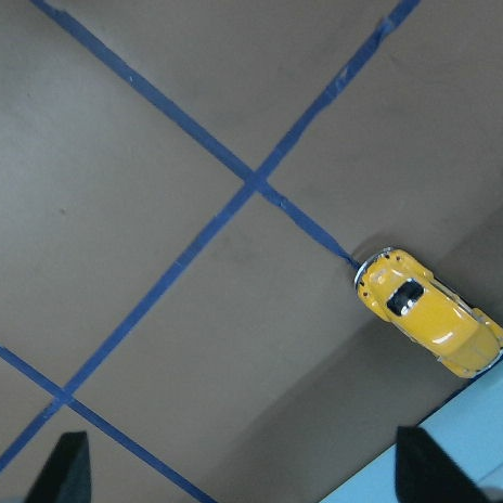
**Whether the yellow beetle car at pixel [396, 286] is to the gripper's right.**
yes

